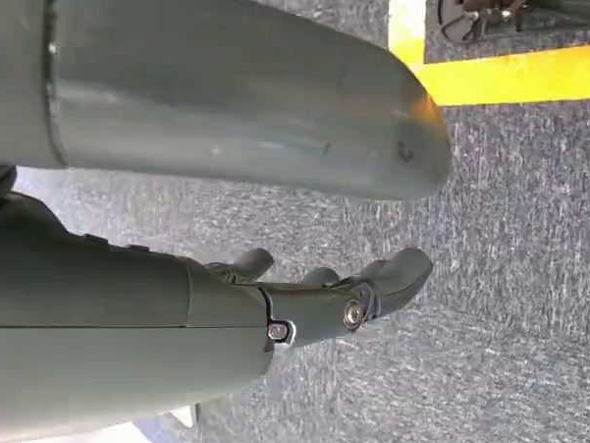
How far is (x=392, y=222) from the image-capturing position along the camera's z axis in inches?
25.64

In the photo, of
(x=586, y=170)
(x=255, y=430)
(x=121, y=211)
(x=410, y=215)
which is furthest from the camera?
(x=121, y=211)

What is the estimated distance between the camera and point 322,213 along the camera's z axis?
74.6 cm

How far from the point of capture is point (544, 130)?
0.494m

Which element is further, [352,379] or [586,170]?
[352,379]

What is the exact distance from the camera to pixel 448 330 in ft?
1.979

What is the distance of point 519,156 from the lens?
51.6 centimetres

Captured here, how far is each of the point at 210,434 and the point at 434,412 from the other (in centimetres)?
68.0

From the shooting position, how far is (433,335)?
622 mm

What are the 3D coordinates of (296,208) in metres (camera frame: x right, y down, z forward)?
(0.005, -0.023, 0.788)

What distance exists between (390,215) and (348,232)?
8.8 centimetres

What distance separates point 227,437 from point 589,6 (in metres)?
1.087

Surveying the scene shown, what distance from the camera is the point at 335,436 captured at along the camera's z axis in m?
0.789

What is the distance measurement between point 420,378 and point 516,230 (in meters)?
0.274

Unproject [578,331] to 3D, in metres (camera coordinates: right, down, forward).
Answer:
(0.342, 0.132, 0.492)

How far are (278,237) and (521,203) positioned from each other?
44.8 centimetres

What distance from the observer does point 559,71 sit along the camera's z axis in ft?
1.572

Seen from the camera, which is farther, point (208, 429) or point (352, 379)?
point (208, 429)

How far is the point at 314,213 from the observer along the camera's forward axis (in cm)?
75.8

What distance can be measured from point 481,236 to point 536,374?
0.622ft

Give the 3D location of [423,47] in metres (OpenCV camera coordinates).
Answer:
(0.182, -0.246, 0.592)

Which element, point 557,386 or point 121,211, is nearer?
point 557,386

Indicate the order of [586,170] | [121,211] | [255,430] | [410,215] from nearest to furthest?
[586,170], [410,215], [255,430], [121,211]
